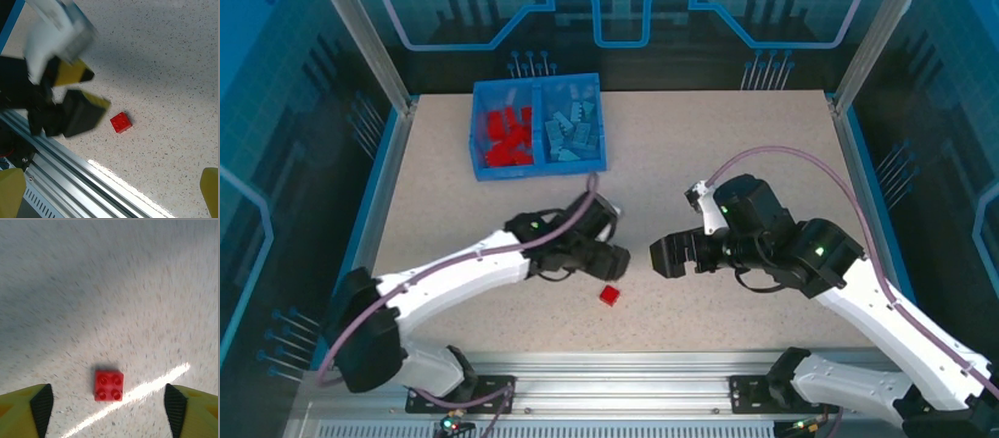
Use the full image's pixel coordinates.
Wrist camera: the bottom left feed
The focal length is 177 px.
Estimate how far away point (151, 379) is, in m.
0.23
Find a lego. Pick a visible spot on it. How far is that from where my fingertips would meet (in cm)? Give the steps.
Where the fingertips would meet: at (108, 393), depth ≈ 9.3 cm
Lego: at (109, 386), depth ≈ 19.9 cm
Ahead = object depth - fingertip depth = 19.9 - 9.3 = 10.6 cm
Right of the fingertips ≈ 0.2 cm
Down from the fingertips ≈ 3.0 cm
Straight-line distance = sqrt(ahead^2 + right^2 + down^2) = sqrt(10.6^2 + 0.2^2 + 3.0^2) = 11.0 cm
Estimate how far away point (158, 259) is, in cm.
23.4
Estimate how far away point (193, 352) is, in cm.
23.6
